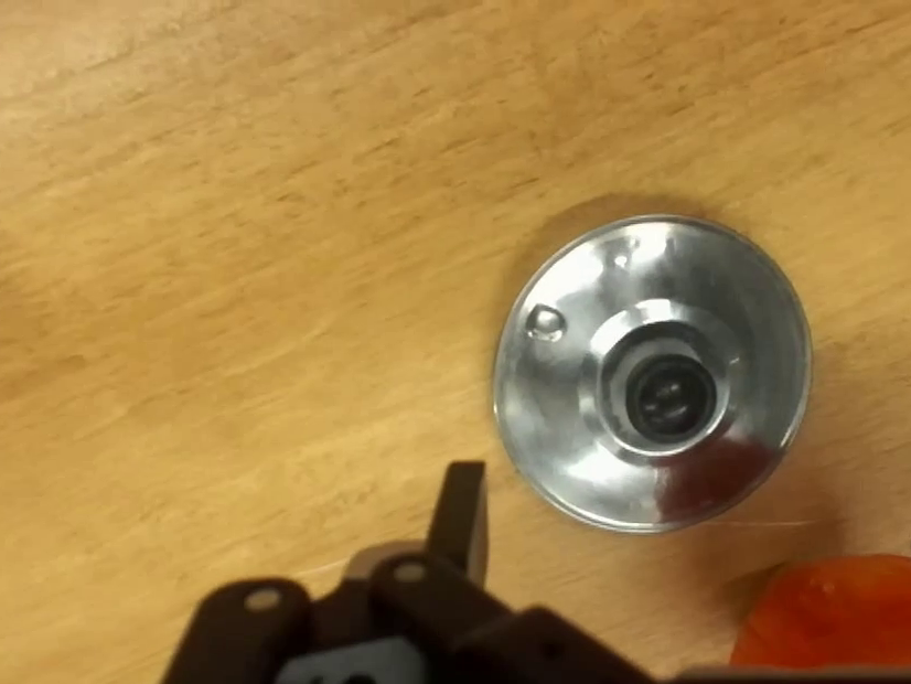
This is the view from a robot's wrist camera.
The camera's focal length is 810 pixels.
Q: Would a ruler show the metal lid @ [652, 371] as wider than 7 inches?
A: no
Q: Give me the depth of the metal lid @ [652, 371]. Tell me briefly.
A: Looks like 8.6 inches.
